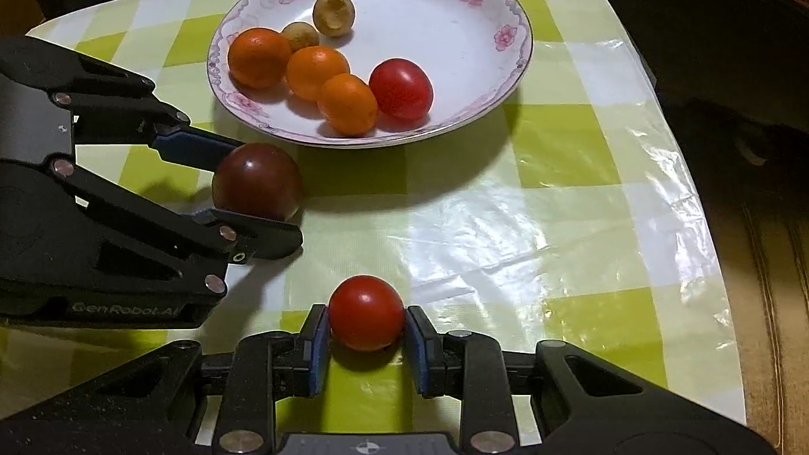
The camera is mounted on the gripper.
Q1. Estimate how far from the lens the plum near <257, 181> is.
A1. 17.1 cm.

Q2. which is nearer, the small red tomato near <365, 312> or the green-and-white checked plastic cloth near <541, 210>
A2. Pretty sure it's the small red tomato.

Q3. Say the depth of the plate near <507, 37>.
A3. Its depth is about 22.0 cm.

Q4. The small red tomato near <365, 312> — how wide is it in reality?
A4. Maybe 2.6 cm.

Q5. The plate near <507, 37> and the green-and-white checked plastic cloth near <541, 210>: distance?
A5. I'd say 10.3 cm.

